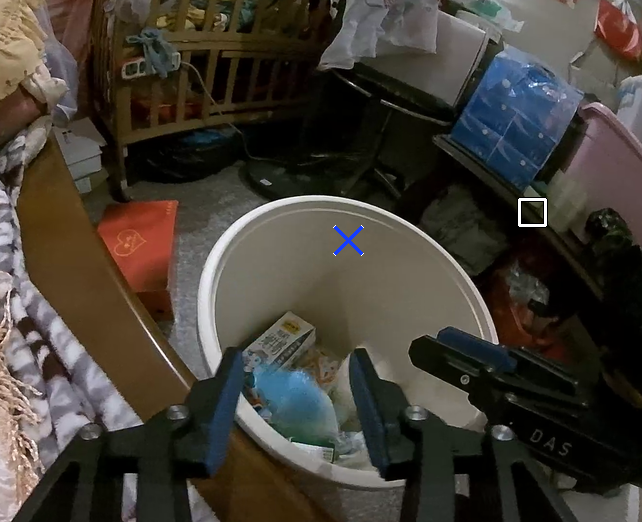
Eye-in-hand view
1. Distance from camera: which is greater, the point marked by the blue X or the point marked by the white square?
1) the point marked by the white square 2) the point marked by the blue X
1
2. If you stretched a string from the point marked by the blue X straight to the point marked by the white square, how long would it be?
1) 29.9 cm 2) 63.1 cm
2
